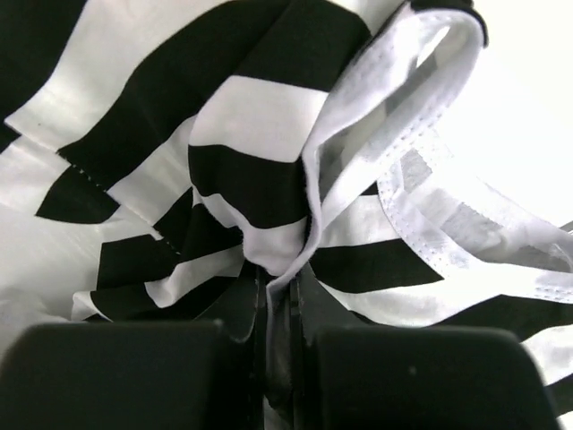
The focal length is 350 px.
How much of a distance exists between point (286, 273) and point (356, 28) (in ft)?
0.234

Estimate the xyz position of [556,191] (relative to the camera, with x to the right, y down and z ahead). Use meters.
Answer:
(0.126, -0.013, 0.161)

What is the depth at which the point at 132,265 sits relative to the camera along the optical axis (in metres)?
0.151

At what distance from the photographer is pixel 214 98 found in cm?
10.0

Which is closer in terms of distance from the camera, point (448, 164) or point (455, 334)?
point (455, 334)

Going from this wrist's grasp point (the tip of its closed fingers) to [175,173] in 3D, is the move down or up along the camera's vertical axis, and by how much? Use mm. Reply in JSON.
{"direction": "up", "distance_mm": 37}

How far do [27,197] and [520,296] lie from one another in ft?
0.702

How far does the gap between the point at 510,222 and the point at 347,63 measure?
0.120m

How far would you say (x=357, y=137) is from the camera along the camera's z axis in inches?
4.45

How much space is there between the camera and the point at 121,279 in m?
0.152

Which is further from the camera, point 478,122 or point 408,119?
point 478,122

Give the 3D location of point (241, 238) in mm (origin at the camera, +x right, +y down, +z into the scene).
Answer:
(-17, 7, 128)

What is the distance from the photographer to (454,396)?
30 millimetres

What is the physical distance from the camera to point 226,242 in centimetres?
12.9

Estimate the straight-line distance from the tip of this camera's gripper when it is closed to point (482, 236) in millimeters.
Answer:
94

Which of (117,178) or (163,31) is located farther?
(117,178)

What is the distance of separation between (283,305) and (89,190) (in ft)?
0.310

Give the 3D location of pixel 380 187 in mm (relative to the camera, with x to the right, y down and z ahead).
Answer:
(37, -12, 142)

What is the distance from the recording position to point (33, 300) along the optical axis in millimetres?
155

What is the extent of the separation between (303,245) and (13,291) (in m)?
0.137

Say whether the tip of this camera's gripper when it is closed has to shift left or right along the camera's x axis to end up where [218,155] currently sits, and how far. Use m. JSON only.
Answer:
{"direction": "left", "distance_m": 0.019}

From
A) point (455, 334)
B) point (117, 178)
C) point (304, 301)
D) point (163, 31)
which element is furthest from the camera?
point (117, 178)

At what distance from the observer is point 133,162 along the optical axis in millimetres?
137

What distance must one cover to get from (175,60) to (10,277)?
12.0cm

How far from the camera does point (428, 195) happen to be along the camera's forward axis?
0.152 metres

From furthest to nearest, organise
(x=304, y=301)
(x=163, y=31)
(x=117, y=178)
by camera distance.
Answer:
(x=117, y=178) > (x=163, y=31) > (x=304, y=301)

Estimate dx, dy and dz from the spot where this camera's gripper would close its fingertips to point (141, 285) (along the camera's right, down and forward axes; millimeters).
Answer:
(-62, 10, 2)
